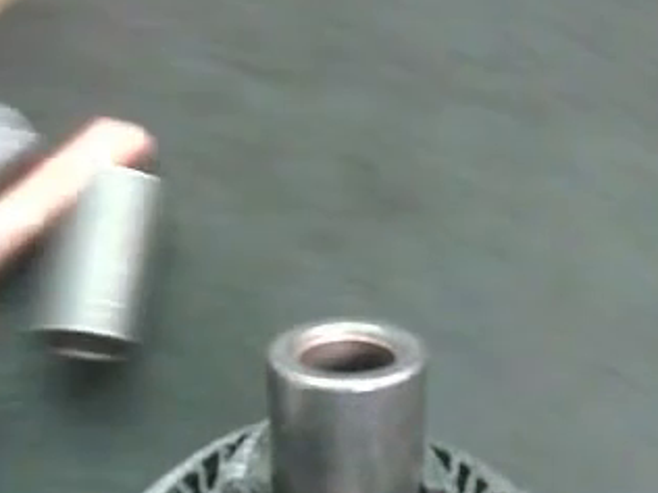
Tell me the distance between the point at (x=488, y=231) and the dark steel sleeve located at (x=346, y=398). Approx. 10.4 cm.
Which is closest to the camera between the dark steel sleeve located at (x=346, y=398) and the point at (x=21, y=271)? The dark steel sleeve located at (x=346, y=398).
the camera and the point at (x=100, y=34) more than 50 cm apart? No.
